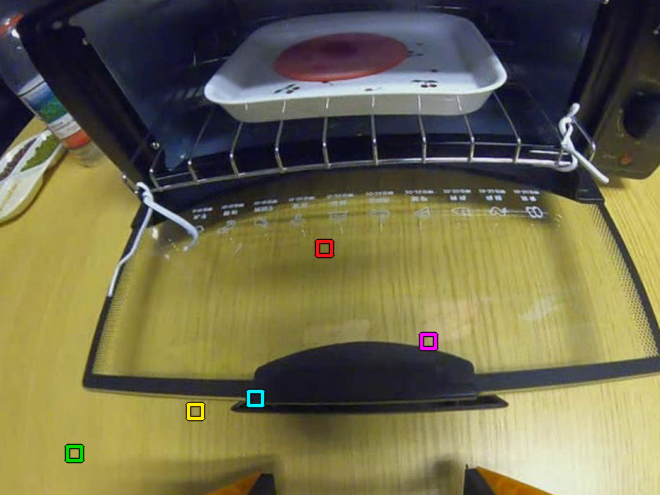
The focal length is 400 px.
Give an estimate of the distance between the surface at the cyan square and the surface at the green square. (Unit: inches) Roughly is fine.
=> around 5 in
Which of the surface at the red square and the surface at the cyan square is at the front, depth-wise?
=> the surface at the cyan square
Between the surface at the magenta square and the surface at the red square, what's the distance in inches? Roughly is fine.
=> around 3 in
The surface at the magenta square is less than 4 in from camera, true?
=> no
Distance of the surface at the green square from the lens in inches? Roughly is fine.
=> around 7 in
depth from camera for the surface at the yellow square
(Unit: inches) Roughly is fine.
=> around 7 in
